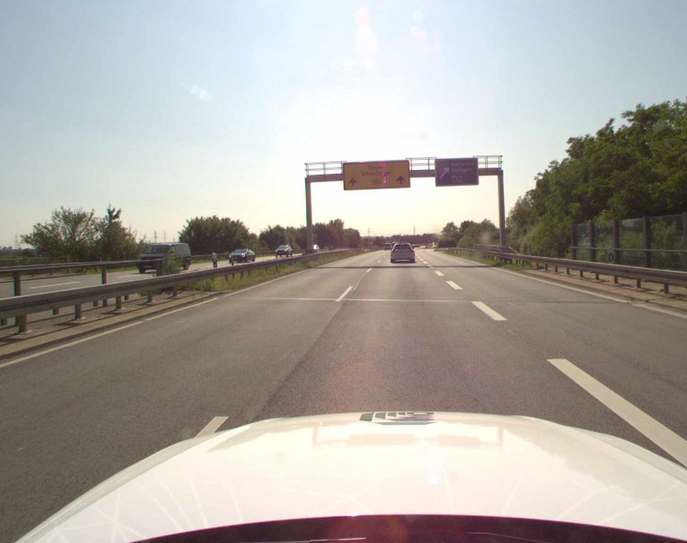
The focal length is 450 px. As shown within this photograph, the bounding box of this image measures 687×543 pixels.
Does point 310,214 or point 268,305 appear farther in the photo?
point 310,214

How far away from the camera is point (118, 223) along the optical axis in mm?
40860

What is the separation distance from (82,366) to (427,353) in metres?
4.52

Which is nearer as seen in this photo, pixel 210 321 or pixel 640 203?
pixel 210 321

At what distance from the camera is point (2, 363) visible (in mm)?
6673

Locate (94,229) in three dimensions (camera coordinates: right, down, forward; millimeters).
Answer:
(-20444, -3568, 39958)

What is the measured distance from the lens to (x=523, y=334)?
23.5 ft

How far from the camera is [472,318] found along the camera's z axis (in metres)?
8.76

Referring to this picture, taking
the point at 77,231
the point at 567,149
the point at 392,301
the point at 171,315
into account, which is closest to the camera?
the point at 171,315

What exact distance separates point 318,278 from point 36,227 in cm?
2786

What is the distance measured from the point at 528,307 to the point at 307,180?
91.7 ft

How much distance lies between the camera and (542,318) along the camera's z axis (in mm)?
8540

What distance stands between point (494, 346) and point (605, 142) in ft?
129

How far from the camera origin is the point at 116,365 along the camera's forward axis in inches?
246

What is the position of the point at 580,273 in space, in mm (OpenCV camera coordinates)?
(8922, 102, 16188)

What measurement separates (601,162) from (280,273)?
2649 centimetres

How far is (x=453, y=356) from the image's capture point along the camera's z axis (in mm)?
5995

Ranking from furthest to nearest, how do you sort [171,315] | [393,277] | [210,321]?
[393,277] → [171,315] → [210,321]

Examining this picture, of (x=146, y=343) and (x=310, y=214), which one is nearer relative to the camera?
(x=146, y=343)

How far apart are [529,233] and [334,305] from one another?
36.4 metres

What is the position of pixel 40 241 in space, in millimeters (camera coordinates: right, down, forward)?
(-22237, -2330, 36195)

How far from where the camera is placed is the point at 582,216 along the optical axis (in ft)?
108

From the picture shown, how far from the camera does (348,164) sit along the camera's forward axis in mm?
35219
